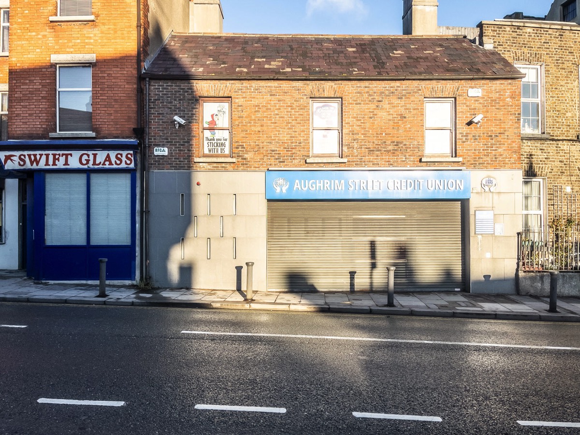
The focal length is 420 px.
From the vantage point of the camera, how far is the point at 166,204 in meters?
12.7

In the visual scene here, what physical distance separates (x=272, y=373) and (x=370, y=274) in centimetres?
774

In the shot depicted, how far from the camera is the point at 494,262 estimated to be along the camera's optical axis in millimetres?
12625

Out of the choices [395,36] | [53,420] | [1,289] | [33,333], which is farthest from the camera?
[395,36]

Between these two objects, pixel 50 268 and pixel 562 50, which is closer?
pixel 50 268

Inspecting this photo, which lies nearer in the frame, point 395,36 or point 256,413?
point 256,413

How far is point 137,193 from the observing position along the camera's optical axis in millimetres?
12727

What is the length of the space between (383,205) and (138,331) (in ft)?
26.2

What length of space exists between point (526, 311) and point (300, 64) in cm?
938

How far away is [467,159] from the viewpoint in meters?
12.7

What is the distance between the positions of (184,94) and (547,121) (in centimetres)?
1265

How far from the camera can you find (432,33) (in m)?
15.8

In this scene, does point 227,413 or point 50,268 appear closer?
point 227,413

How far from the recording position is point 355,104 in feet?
41.8

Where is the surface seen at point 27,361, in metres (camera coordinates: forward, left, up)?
(5.93, 3.70, -2.03)

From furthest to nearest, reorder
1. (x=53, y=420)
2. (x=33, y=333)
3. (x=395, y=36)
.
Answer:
(x=395, y=36), (x=33, y=333), (x=53, y=420)

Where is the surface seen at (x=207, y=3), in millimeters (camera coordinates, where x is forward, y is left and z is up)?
(15906, 3111, 8094)

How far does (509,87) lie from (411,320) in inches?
314

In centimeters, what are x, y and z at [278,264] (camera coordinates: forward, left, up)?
(1288, 36, -144)

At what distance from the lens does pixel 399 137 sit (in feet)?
41.8

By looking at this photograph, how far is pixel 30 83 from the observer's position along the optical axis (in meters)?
12.9

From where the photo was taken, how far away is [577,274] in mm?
12266

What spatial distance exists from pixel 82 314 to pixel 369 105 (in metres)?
9.54
